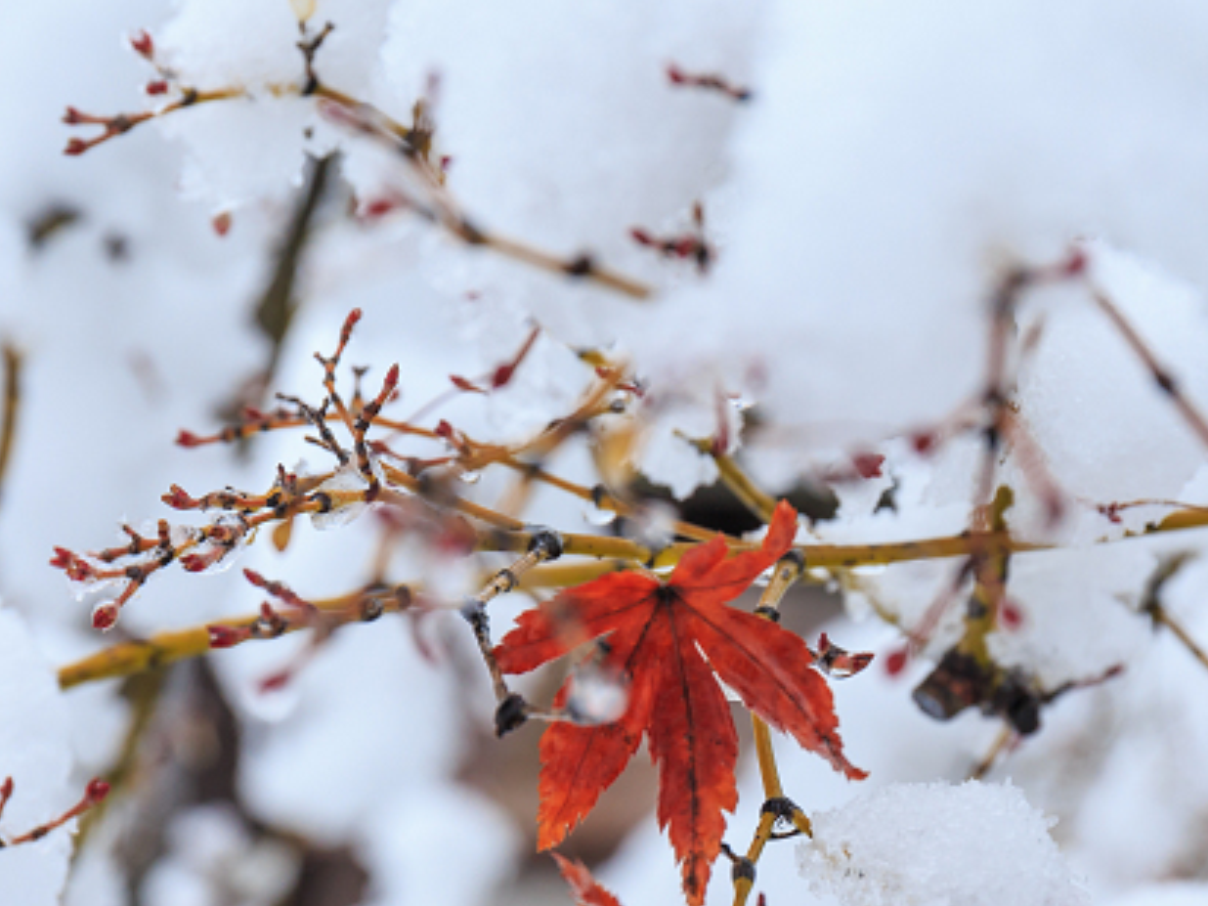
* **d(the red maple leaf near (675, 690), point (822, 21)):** 10.1 cm
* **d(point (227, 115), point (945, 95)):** 14.9 cm
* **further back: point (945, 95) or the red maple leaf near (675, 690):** The red maple leaf near (675, 690)
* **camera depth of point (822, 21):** 19.0 cm
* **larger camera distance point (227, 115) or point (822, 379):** Point (227, 115)
